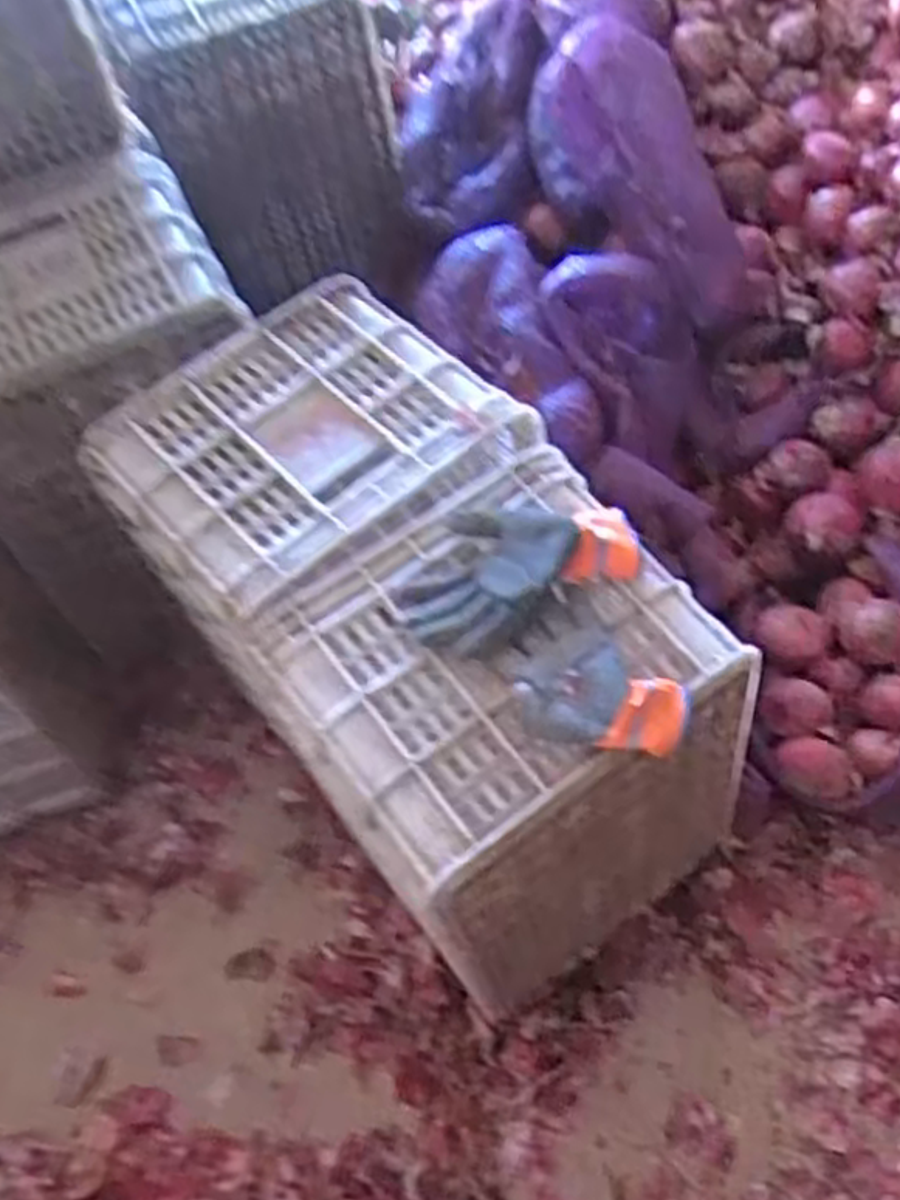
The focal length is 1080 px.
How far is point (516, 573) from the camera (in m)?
0.919
